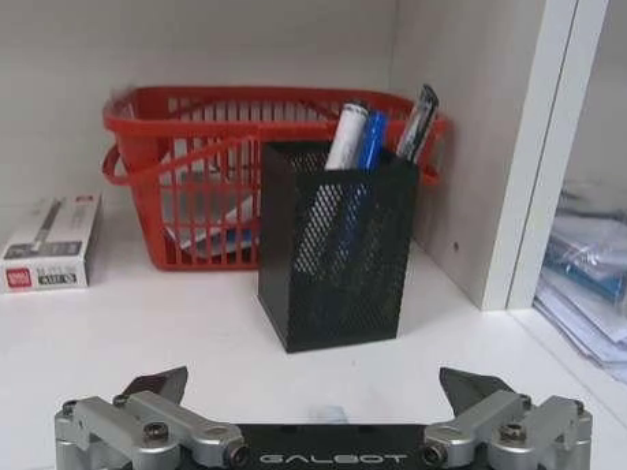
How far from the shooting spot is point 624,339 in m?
0.322

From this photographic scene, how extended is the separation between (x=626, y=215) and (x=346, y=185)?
22.5 centimetres

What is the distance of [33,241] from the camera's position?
38.2cm

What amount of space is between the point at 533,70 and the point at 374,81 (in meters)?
0.236

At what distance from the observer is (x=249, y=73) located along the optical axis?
0.505 metres

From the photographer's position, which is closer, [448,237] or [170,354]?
[170,354]

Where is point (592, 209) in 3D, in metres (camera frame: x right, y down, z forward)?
(0.197, -0.018, 0.388)

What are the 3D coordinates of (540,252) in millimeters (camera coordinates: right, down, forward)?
(150, 12, 361)

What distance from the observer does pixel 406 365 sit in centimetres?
30.6

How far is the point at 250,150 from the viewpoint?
343 mm

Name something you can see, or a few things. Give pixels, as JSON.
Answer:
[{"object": "black mesh pen cup", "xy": [338, 243]}]

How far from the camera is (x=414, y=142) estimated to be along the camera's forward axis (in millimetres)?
291

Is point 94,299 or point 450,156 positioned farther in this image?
point 450,156

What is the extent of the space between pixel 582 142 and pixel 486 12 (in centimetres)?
31.7

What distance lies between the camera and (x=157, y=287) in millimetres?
374

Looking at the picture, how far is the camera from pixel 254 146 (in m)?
0.342

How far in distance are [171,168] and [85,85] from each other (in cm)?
20.4
